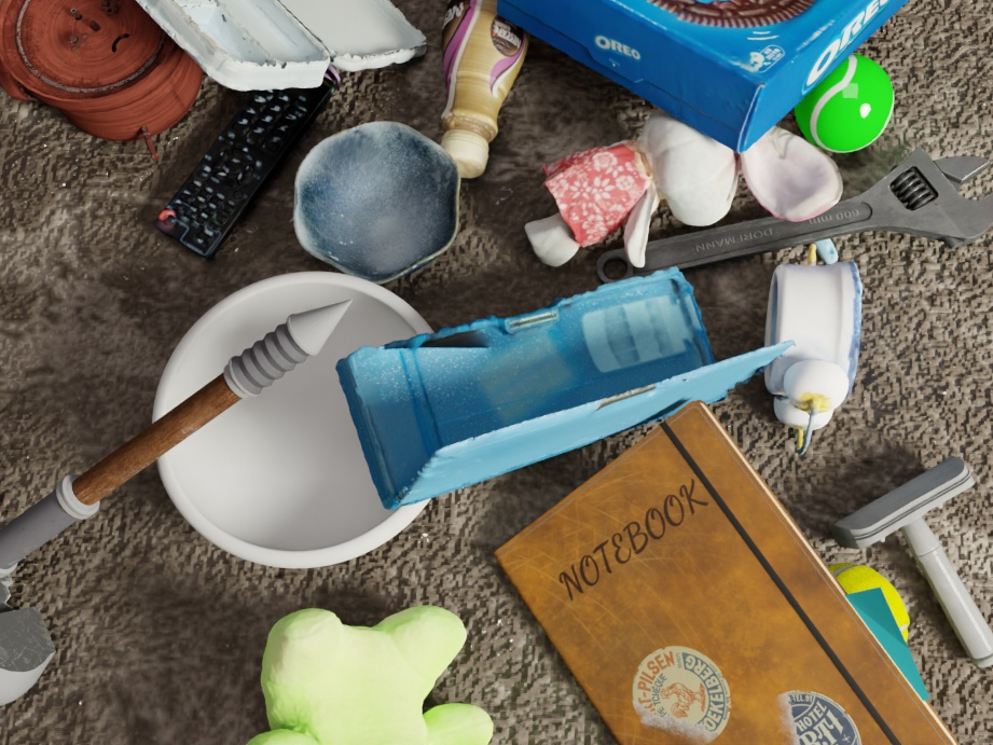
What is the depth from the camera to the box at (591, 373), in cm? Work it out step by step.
Edges: (371, 481), (792, 341)
Physical size across the view: about 24.7 cm
Apparent size = sqrt((792 - 371)^2 + (481 - 341)^2) = 444 px
Focal length: about 990 px
Distance = focal length * physical size / apparent size = 990 * 24.7 / 444 = 55.1 cm
